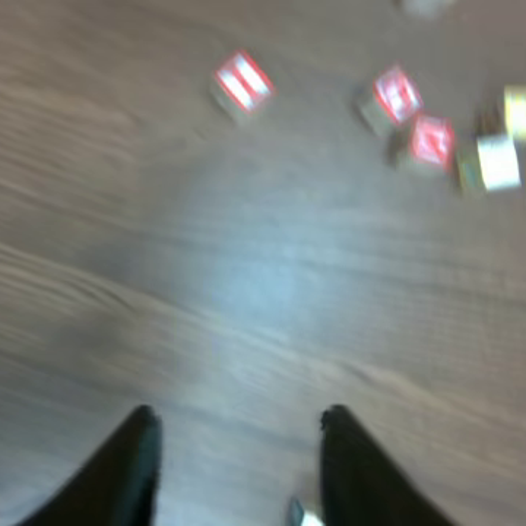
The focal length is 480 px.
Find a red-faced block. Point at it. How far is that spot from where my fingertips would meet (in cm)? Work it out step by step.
Where the fingertips would meet: at (229, 431), depth ≈ 9.5 cm
Red-faced block: at (389, 103), depth ≈ 34.8 cm
Forward = object depth - fingertip depth = 34.8 - 9.5 = 25.3 cm
Right of the fingertips ≈ 11.5 cm
Down from the fingertips ≈ -15.2 cm
Total distance = √(forward² + right² + down²) = √(25.3² + 11.5² + (-15.2)²) = 31.7 cm
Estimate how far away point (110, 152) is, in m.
0.352
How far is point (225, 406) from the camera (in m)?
0.359
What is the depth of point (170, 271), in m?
0.356
